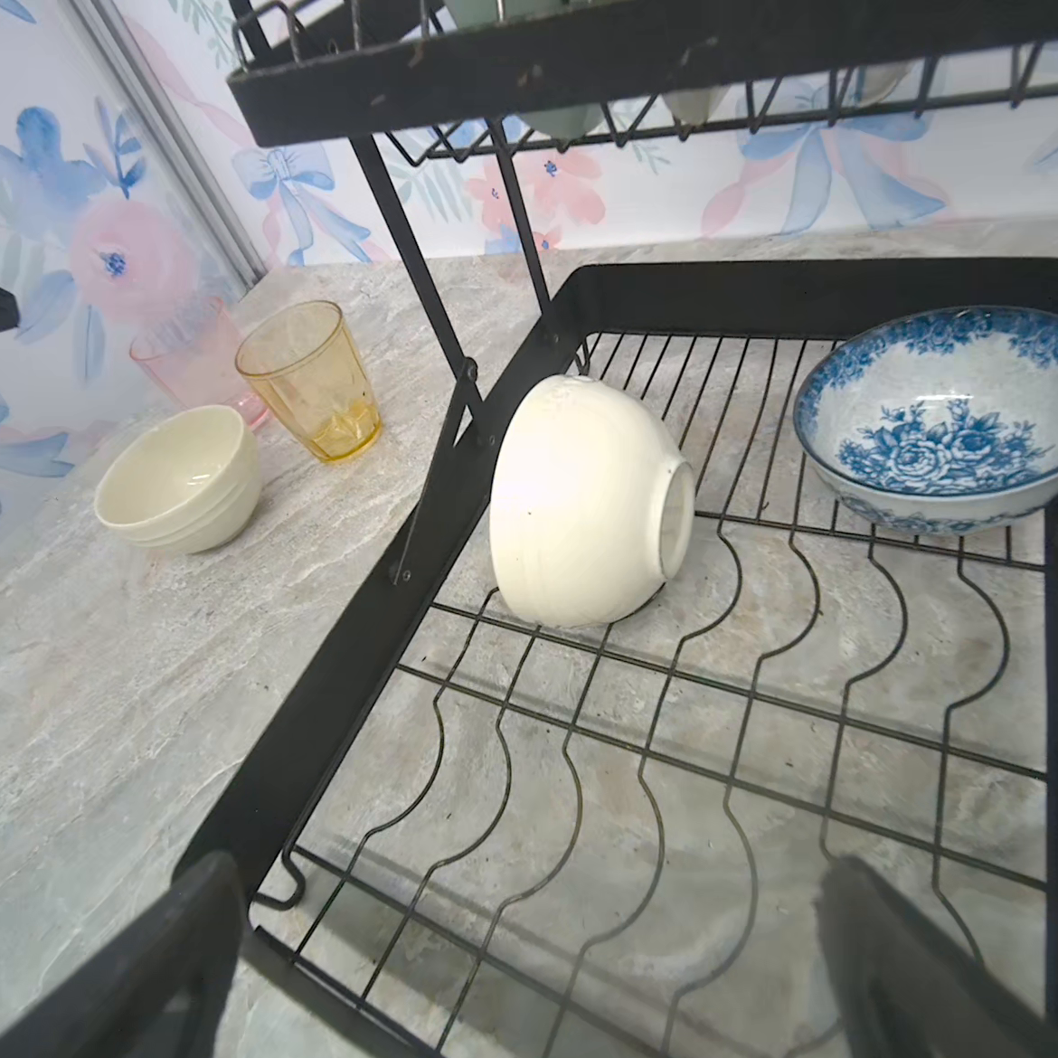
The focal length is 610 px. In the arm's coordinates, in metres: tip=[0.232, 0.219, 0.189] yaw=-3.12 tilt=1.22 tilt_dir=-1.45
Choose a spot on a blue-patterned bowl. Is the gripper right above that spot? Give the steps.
Blue-patterned bowl: pixel (958, 423)
Where the gripper would land: (654, 1026)
Offset right in the image ≈ 0.183 m
Offset up in the image ≈ 0.208 m
Image right, in the arm's axes = (cos(yaw), sin(yaw)) = (cos(-3.12), sin(-3.12)) = (-1.000, -0.022)
Image up, in the arm's axes = (-sin(yaw), cos(yaw)) = (0.022, -1.000)
Move = offset right × image right + offset up × image up = 0.183 × (-1.000, -0.022) + 0.208 × (0.022, -1.000) = (-0.178, -0.212) m
Target = tip + move = (0.232, 0.219) + (-0.178, -0.212) = (0.054, 0.007) m
Length of the move = √((-0.178)² + (-0.212)²) = 0.277 m
Lined up (within 0.02 m)? 0.277 ≥ 0.02, so no
